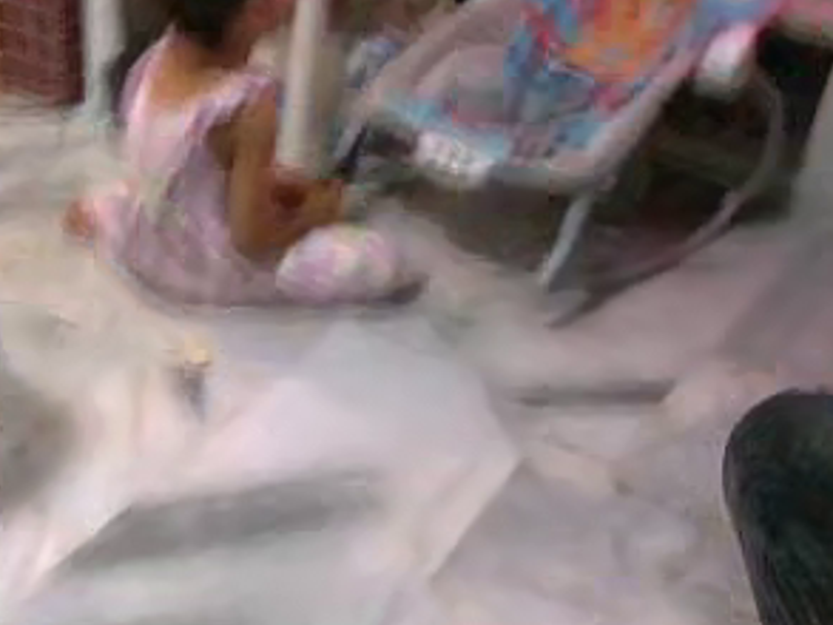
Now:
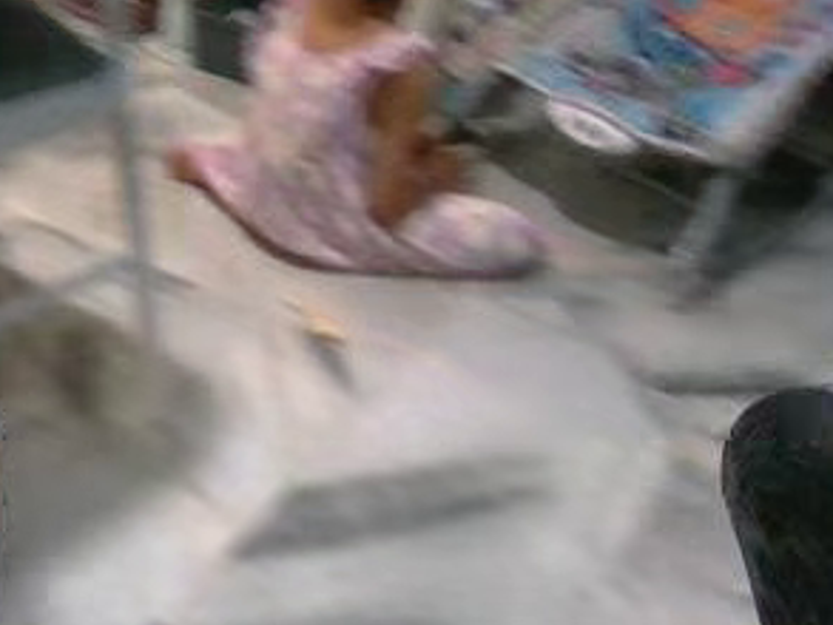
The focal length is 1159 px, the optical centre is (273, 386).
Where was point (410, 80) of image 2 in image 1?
[255, 122]
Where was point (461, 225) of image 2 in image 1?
[331, 255]
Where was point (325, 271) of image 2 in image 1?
[203, 306]
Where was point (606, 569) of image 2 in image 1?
[429, 571]
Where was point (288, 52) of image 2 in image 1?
[149, 104]
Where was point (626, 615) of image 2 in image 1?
[440, 611]
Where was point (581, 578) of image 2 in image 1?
[401, 578]
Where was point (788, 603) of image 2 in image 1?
on the gripper
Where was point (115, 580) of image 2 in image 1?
out of view
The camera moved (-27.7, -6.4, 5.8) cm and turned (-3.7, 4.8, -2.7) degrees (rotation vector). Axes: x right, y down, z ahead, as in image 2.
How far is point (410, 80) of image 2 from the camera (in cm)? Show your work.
In image 1: (255, 122)
Lens distortion: small
With the camera's turn undone = (255, 122) rotated by (3.7, -4.8, 2.7) degrees = (171, 38)
Disparity in x = 171 - 410 = -239 px
Pixels from centre = 171 - 273 = -102 px
Depth = (focal length · move right - pixels from centre · move ahead) / disparity = (1159 · (-27.7) - (-102) · 5.8) / (-239) = (-32104.3 - (-591.6)) / (-239) = -31512.7 / (-239) = 131.9 cm
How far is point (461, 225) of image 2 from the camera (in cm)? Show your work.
In image 1: (331, 255)
Lens distortion: small
With the camera's turn undone = (331, 255) rotated by (3.7, -4.8, 2.7) degrees = (242, 179)
Disparity in x = 242 - 461 = -219 px
Pixels from centre = 242 - 273 = -31 px
Depth = (focal length · move right - pixels from centre · move ahead) / disparity = (1159 · (-27.7) - (-31) · 5.8) / (-219) = (-32104.3 - (-179.8)) / (-219) = -31924.5 / (-219) = 145.8 cm
